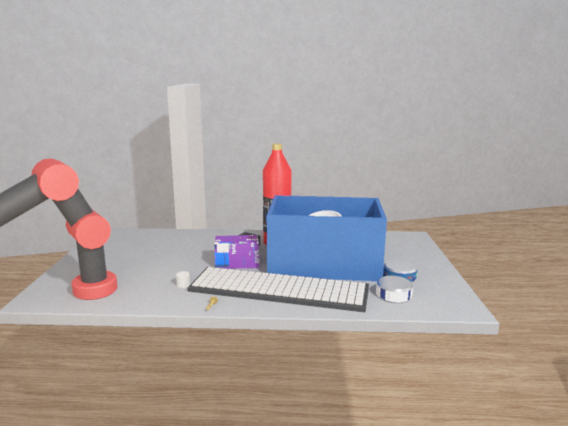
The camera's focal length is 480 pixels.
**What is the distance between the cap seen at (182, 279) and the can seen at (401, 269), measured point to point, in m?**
Close to 0.56 meters.

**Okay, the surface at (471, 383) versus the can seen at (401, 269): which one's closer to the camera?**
That's the can seen at (401, 269).

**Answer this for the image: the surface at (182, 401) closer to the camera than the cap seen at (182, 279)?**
No

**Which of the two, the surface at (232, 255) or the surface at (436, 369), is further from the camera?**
It would be the surface at (436, 369).

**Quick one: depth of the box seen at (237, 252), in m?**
1.31 meters or so.

